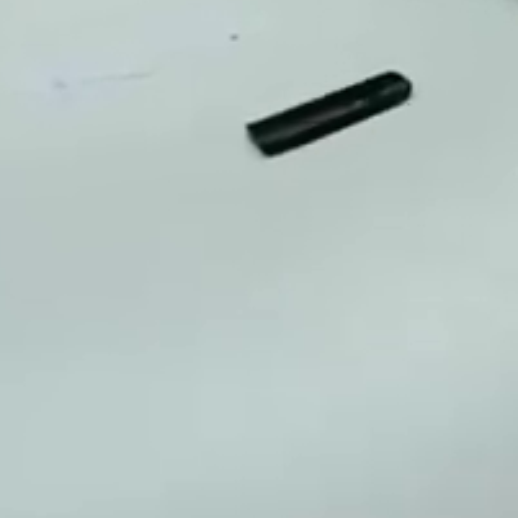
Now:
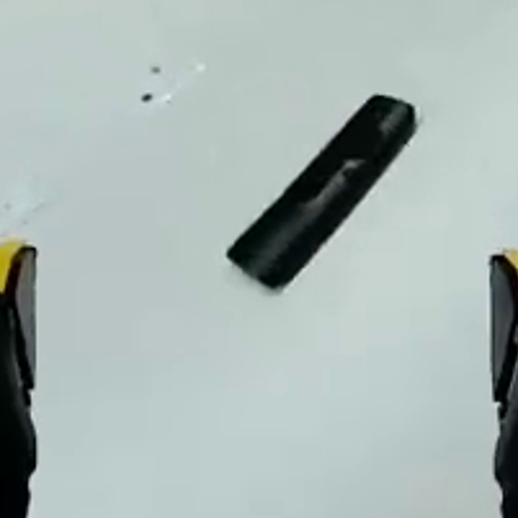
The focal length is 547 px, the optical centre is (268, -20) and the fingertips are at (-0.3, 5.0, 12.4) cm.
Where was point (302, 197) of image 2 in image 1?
[311, 112]
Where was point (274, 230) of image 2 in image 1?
[283, 124]
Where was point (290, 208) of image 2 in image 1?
[300, 115]
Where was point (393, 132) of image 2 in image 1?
[389, 95]
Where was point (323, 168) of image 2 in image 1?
[332, 100]
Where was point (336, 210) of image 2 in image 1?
[330, 125]
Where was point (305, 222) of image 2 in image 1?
[308, 126]
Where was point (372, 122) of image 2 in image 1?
[379, 85]
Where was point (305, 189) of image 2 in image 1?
[315, 108]
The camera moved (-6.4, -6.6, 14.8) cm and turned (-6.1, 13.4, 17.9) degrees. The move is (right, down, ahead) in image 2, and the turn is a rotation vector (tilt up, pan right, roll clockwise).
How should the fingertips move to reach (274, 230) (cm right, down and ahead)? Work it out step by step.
Match in image 1: (283, 124)
Lens distortion: too large to triangulate
Depth ~ 29.2 cm
Right of the camera ~ 0.3 cm
Down from the camera ~ 14.4 cm
From the fingertips = (right, down, depth) - fingertips = (0.3, 14.4, 29.2) - (-0.3, 5.0, 12.4) = (0.6, 9.4, 16.8) cm
Between the fingers? no
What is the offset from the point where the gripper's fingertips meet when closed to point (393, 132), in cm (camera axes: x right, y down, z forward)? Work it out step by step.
Match in image 1: (389, 95)
Lens distortion: small
Corrected for the turn = (389, 95) rotated by (6.1, -13.4, -17.9) degrees = (280, 12)
Shift in y = 12 - 132 = -120 px
Pixels from centre = 12 - (-20) = 32 px
Depth = (focal length * move down - pixels from centre * move ahead) / shift = (547 * (-6.6) - 32 * 14.8) / (-120) = (-3610.2 - 473.6) / (-120) = -4083.8 / (-120) = 34.0 cm
Right of the camera ~ 8.1 cm
Down from the camera ~ 9.9 cm
From the fingertips = (right, down, depth) - fingertips = (8.1, 9.9, 34.0) - (-0.3, 5.0, 12.4) = (8.4, 4.9, 21.6) cm
Between the fingers? no
